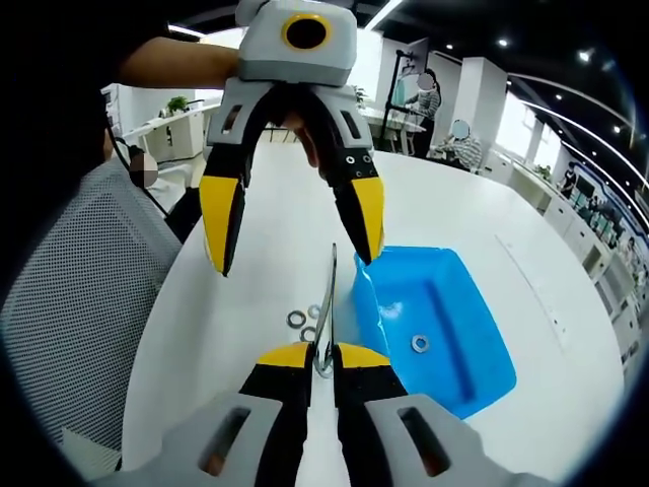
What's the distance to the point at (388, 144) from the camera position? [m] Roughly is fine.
About 2.18 metres
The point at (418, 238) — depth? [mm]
About 311 millimetres
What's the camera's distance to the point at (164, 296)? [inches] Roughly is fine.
About 7 inches
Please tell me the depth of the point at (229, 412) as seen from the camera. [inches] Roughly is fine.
About 2 inches
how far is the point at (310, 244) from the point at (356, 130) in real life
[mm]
About 172 millimetres
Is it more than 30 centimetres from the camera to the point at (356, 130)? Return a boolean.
False
